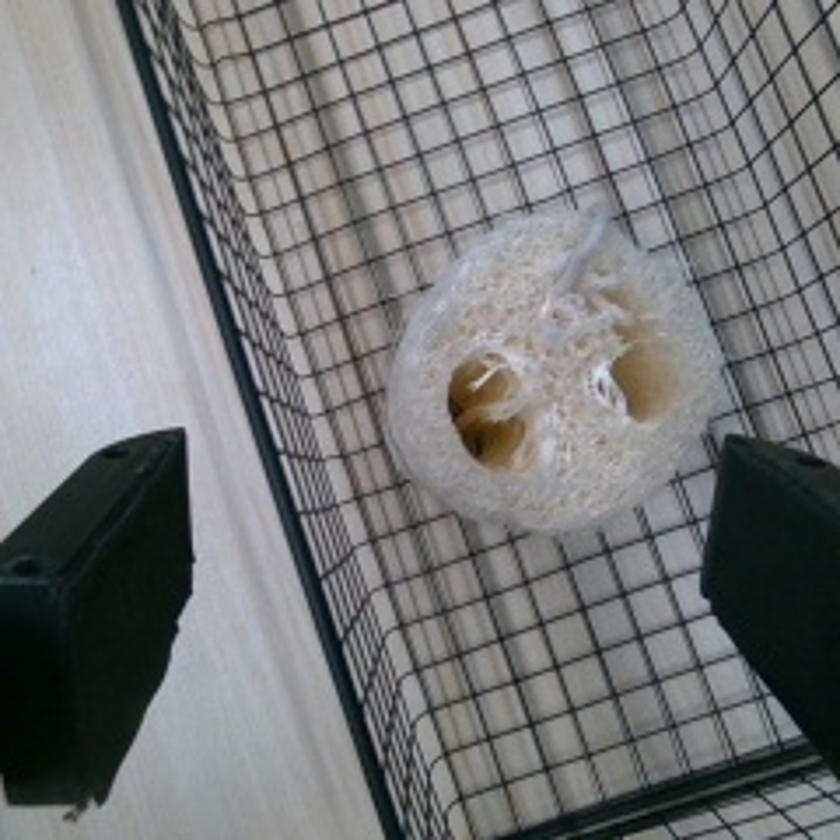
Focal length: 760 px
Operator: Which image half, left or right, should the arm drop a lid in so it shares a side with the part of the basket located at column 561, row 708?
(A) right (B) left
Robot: (A)
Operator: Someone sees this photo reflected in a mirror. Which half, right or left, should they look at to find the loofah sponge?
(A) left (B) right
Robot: (A)
